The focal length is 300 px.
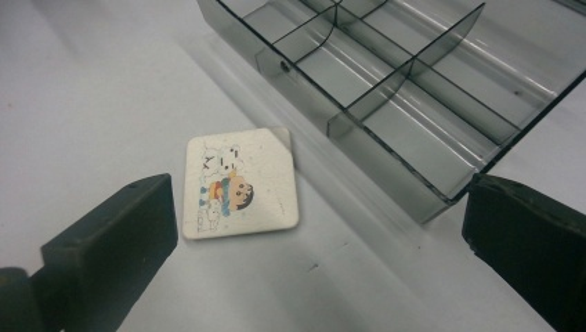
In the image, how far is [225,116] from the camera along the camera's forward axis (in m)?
0.181

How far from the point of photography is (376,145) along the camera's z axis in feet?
0.387

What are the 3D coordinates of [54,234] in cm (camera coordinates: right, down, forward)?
(-12.5, 3.6, 15.7)

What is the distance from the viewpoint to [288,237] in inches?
5.79

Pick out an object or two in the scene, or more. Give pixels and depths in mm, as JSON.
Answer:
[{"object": "card", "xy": [238, 184], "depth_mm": 155}, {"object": "box", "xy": [413, 104], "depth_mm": 173}]

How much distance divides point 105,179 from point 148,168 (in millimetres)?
25

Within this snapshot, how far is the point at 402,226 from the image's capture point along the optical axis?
0.145 metres

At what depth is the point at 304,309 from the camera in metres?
0.133

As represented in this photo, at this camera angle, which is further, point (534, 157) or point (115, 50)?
point (115, 50)

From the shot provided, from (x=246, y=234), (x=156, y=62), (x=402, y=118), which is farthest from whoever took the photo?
(x=156, y=62)

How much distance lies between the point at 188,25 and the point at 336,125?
150mm

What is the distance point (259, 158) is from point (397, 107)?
0.085 m

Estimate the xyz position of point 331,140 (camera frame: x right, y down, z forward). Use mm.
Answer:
(21, -14, 165)

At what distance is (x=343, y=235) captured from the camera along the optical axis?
0.145 m

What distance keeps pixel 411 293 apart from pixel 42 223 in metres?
0.191

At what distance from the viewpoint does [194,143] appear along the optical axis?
0.557 feet

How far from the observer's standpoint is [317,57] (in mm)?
193
